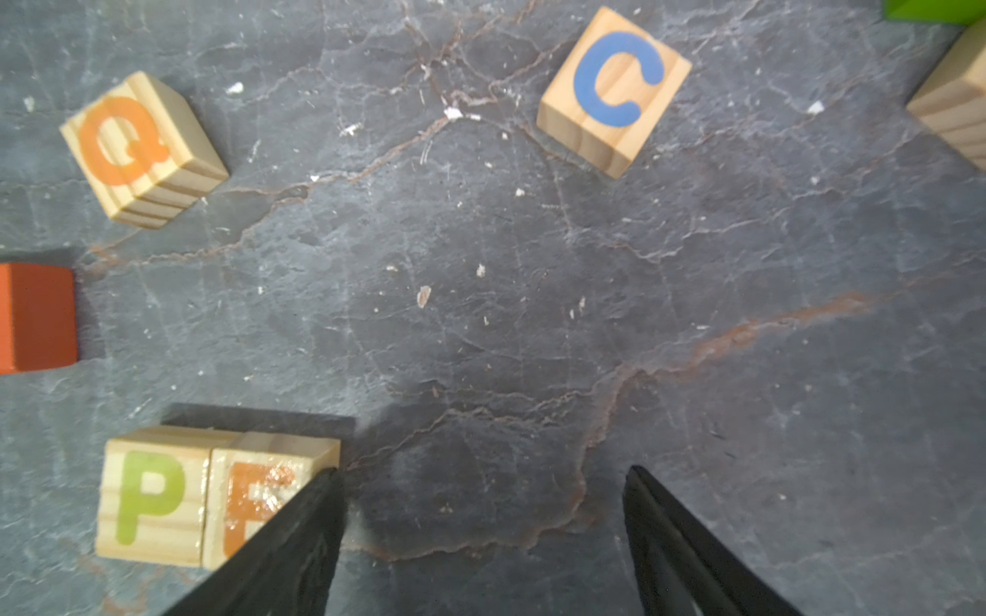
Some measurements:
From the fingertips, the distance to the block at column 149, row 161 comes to thirteen centimetres.
